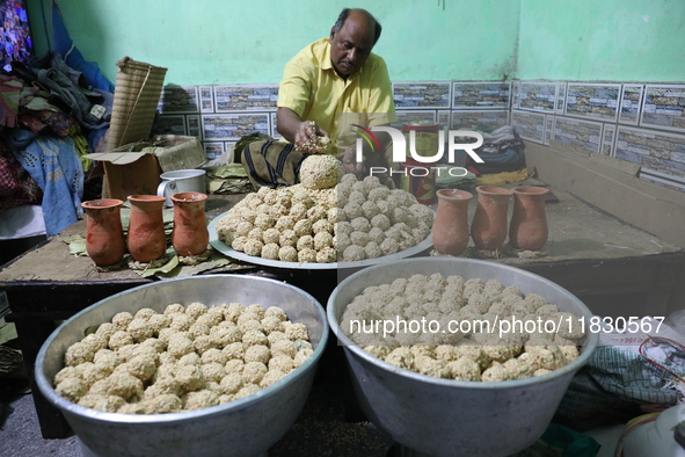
Now find how far the steel bowl rim @ (187, 413) is from the round sweet ball @ (320, 172). Answer in centimeters. Round it.
Answer:
82cm.
what's the real distance the white plastic tray @ (307, 267) to the terracotta pot @ (104, 231)
Answer in centimeters. Round it.
Answer:
52cm.
How much farther from the viewer is the man in yellow shirt @ (327, 101) than the white plastic tray @ (307, 267)? Answer in centimeters. Round it.
Answer:
99cm.
How far off is the terracotta pot @ (104, 231) from whoever took this picture? Answer in centimeters. Round it.
Answer:
141cm.
How far away does the round sweet ball @ (320, 172) sit from the point where this was shot? Answer in centimeters. Round it.
Answer:
157cm.
distance camera the steel bowl rim @ (187, 413)
Answer in centimeters. Round it.
Answer:
92cm.
Please report the distance between the lens and the surface at (249, 284). Answer in centimeters. Round it.
Answer:
134cm.
How far is the surface at (86, 42) from me, looking through this camera? Answer in centimeters. Round it.
Answer:
273cm.
